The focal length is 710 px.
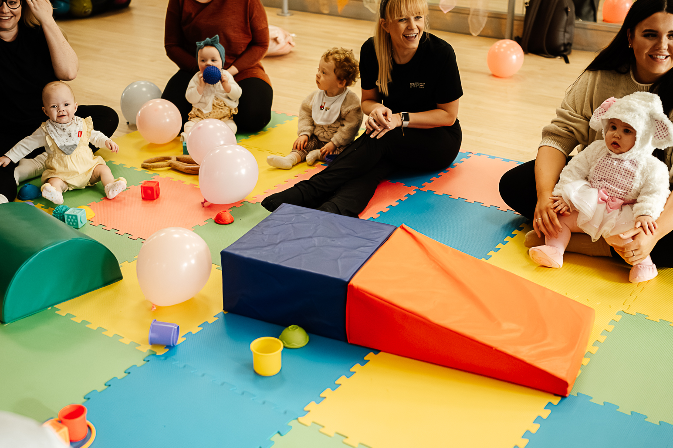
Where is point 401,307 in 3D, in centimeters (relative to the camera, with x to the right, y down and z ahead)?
(20, 26, 218)

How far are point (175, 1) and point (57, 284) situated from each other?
7.39 feet

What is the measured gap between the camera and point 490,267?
2.42 meters

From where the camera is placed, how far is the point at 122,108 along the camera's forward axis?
13.9 feet

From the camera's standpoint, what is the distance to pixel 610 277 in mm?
2730

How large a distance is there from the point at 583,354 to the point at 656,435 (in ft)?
1.04

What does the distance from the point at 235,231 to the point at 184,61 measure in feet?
5.16

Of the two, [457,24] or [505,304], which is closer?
[505,304]

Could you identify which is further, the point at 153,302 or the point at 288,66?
the point at 288,66

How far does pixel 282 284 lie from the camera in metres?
2.33

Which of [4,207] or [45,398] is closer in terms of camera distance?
[45,398]

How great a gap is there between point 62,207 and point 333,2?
15.2 ft

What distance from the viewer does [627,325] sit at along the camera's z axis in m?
2.44

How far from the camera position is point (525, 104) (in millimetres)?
4642

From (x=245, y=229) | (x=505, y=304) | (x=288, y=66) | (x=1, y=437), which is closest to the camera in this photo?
(x=1, y=437)

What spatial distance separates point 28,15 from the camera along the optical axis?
11.0ft

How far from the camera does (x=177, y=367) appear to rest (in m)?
2.21

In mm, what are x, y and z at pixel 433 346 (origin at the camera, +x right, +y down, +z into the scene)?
(301, 380, 2197)

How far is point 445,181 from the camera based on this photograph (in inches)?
139

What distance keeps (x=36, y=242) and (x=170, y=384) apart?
28.8 inches

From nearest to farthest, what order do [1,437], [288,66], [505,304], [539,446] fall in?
[1,437] → [539,446] → [505,304] → [288,66]

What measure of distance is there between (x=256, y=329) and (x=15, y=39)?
2.04 m

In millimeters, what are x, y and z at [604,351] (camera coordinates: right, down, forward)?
(872, 414, 2312)
